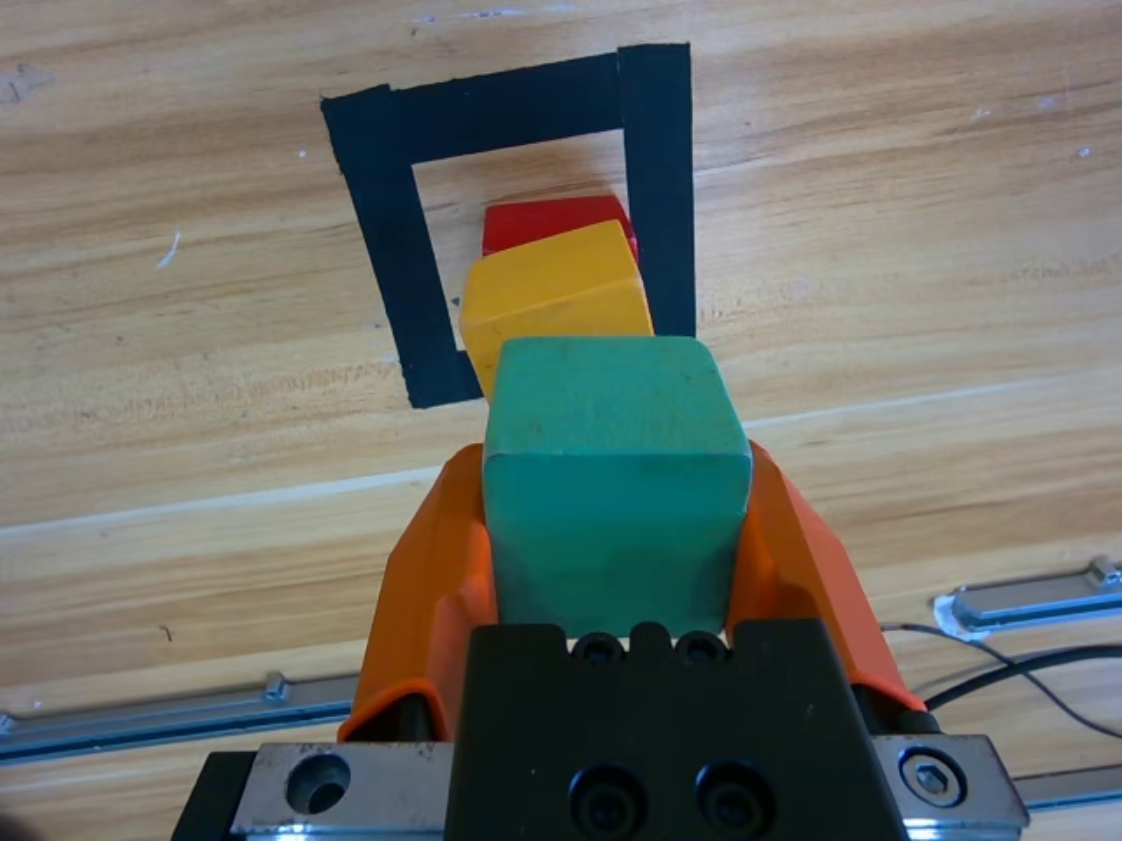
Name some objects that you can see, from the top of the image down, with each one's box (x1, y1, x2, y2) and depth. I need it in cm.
- black tape square: [321, 44, 696, 408], 19.5 cm
- red block: [482, 194, 638, 261], 19.6 cm
- yellow block: [459, 221, 652, 399], 14.5 cm
- metal rail: [936, 557, 1122, 636], 30.9 cm
- metal rail: [0, 673, 358, 766], 31.9 cm
- metal rail: [1015, 764, 1122, 811], 41.8 cm

